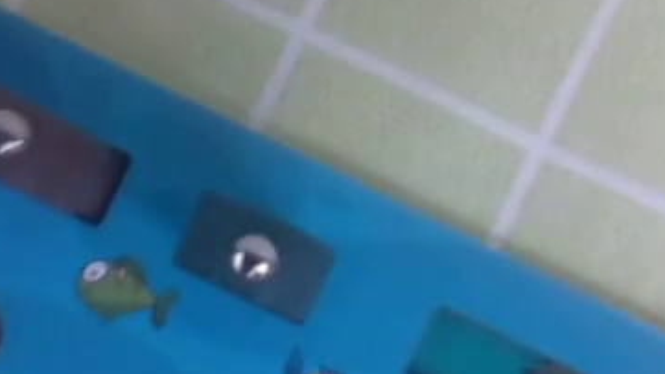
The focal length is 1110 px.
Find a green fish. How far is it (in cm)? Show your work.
Pixel: (113, 286)
Edge pixels: (89, 263), (164, 323)
Span in the image = sqrt((164 - 89)^2 + (323 - 263)^2) = 96 px
Physical span: about 1.7 cm
Distance from the camera = focal length * physical span / span in the image = 1110 * 1.7 / 96 = 19.7 cm
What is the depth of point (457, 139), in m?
0.20
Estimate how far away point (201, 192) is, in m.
0.20
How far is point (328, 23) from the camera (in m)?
0.20
